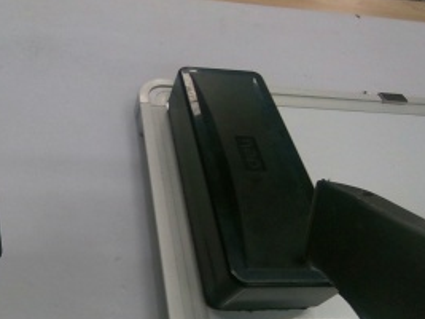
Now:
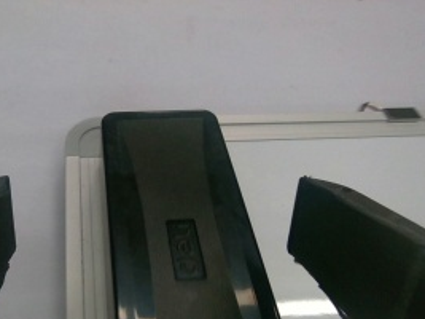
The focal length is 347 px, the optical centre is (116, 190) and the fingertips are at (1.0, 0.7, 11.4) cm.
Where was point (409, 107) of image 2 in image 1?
[399, 94]
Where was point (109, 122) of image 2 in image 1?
[183, 73]
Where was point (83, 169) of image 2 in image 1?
[154, 113]
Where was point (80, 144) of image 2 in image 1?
[149, 96]
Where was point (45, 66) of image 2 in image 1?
[109, 42]
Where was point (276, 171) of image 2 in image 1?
[301, 131]
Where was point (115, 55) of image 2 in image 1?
[165, 39]
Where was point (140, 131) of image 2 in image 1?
[208, 81]
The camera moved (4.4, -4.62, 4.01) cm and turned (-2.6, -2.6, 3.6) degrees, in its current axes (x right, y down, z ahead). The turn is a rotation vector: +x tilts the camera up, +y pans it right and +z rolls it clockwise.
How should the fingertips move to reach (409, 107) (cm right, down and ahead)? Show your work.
Match in image 1: (399, 94)
Lens distortion: small
Corrected for the turn = (399, 94) rotated by (2.6, 2.6, -3.6) degrees = (423, 53)
Disparity in y = 53 - 107 = -54 px
Pixels from centre = 53 - 190 = -137 px
Depth = (focal length * move down - pixels from centre * move ahead) / disparity = (347 * (-4.62) - (-137) * 4.01) / (-54) = (-1603.14 - (-549.37)) / (-54) = -1053.77 / (-54) = 19.5 cm
Right of the camera ≈ 16.7 cm
Down from the camera ≈ -4.7 cm
Offset = (right, down, depth) - fingertips = (16.7, -4.7, 19.5) - (1.0, 0.7, 11.4) = (15.7, -5.4, 8.1) cm
Is that point where the fingertips would close? no
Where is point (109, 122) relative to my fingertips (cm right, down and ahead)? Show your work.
Match in image 1: (183, 73)
Lens distortion: small
Corrected for the turn = (183, 73) rotated by (2.6, 2.6, -3.6) degrees = (193, 49)
Disparity in x = 193 - 109 = 84 px
Pixels from centre = 193 - 116 = 77 px
Depth = (focal length * move right - pixels from centre * move ahead) / disparity = (347 * 4.4 - 77 * 4.01) / 84 = (1526.8 - 308.77) / 84 = 1218.03 / 84 = 14.5 cm
Right of the camera = (x - centre x) * depth / focal length = (109 - 116) * 14.5 / 347 = -0.3 cm
Down from the camera = (y - centre y) * depth / focal length = (122 - 190) * 14.5 / 347 = -2.8 cm
Offset = (right, down, depth) - fingertips = (-0.3, -2.8, 14.5) - (1.0, 0.7, 11.4) = (-1.3, -3.5, 3.1) cm
Is that point where the fingertips would close? no
